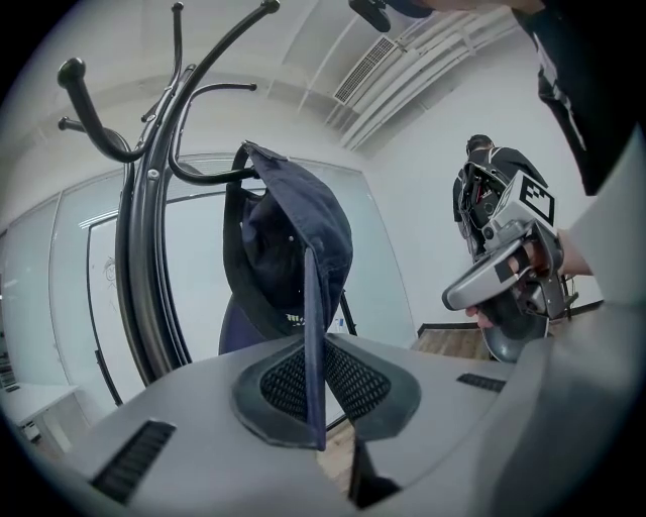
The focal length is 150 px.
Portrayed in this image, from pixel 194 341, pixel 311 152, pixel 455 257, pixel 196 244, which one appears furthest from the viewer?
pixel 311 152

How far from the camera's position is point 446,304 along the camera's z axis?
0.140 metres

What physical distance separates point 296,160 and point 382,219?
123.9 centimetres

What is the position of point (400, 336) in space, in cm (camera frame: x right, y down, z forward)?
(88.5, 89.1, 150.2)

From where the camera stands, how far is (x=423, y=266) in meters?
1.545

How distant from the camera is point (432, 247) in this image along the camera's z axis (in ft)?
4.753

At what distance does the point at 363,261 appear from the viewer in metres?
1.490

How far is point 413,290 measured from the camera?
1.657m

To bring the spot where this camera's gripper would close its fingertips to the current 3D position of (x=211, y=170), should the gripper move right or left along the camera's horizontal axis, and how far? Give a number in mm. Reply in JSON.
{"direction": "left", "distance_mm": 882}

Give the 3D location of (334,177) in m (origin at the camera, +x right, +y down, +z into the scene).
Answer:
(0.144, -0.925, 1.612)

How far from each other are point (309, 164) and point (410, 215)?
127.4 centimetres

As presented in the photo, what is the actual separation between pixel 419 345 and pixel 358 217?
165.6 cm

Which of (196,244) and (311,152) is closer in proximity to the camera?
(196,244)

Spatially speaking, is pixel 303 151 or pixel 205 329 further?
pixel 303 151

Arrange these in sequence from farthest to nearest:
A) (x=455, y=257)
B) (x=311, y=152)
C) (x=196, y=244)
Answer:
(x=311, y=152), (x=455, y=257), (x=196, y=244)

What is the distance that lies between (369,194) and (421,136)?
960 millimetres

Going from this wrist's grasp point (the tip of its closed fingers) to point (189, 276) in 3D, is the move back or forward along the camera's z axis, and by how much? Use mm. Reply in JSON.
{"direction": "forward", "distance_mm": 370}

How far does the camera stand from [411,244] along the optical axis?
1630 millimetres

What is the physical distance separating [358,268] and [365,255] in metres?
0.179

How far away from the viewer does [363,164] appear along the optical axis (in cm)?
196.4

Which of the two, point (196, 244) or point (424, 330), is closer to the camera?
point (196, 244)

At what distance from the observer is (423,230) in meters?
1.505

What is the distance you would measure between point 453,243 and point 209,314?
1.978m

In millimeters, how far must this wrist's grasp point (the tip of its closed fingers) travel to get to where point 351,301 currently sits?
1249

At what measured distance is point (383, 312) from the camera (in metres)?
1.449

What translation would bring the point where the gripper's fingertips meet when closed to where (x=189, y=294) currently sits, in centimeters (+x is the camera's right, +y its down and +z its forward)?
(-51.5, 8.5, 35.6)

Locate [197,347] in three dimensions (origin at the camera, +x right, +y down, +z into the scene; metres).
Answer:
(-0.467, 0.337, 0.427)
